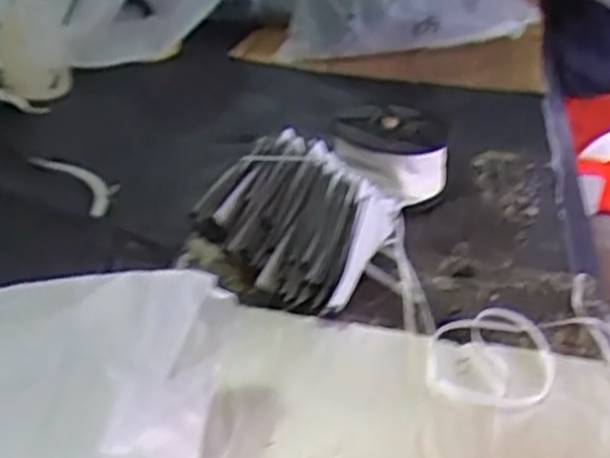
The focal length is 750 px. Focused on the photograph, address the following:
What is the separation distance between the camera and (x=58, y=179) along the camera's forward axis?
638 millimetres

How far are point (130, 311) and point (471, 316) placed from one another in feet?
0.786

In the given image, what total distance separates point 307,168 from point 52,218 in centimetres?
21.8

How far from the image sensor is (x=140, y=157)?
0.740 m

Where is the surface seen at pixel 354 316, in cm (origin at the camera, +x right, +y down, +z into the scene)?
(3.2, 5.6, 48.2)

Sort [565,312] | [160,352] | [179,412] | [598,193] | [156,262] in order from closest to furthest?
[160,352] → [179,412] → [565,312] → [156,262] → [598,193]

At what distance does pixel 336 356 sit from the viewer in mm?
444

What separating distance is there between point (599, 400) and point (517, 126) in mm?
531

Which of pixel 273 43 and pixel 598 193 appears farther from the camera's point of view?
pixel 598 193

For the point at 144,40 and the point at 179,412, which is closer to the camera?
the point at 179,412

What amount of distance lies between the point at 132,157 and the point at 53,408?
1.581 ft

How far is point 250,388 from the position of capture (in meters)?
0.427

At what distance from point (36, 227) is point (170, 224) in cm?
17.2

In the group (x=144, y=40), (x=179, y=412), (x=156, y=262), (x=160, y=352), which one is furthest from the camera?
(x=144, y=40)

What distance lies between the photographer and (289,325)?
0.469 metres

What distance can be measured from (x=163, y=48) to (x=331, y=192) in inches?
18.51

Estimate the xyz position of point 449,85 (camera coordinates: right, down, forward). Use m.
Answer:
(0.170, -0.168, 0.873)

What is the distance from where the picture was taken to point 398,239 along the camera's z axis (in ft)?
1.773

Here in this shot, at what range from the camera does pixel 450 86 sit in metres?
0.871

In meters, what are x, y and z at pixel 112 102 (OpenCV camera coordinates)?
(-0.188, -0.123, 0.752)

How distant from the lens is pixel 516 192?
627mm

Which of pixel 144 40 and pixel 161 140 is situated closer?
pixel 161 140

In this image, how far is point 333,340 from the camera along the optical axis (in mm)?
458
